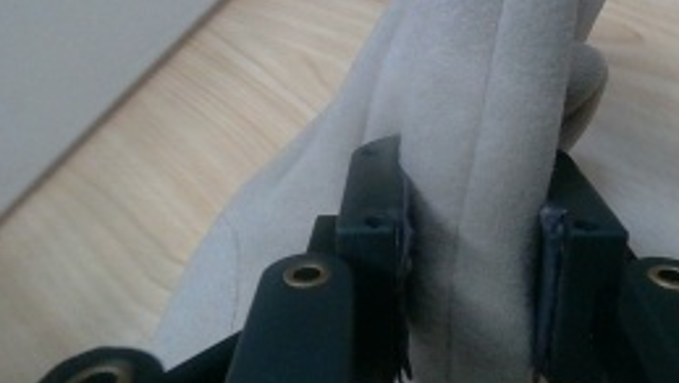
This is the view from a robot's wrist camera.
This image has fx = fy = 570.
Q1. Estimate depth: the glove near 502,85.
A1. The glove near 502,85 sits about 8.1 cm away.

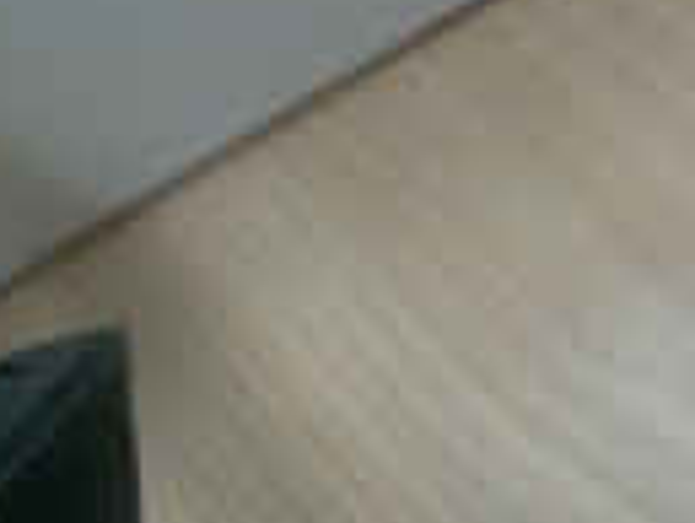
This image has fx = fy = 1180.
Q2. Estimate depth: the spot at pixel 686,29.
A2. The spot at pixel 686,29 sits about 25.5 cm away.

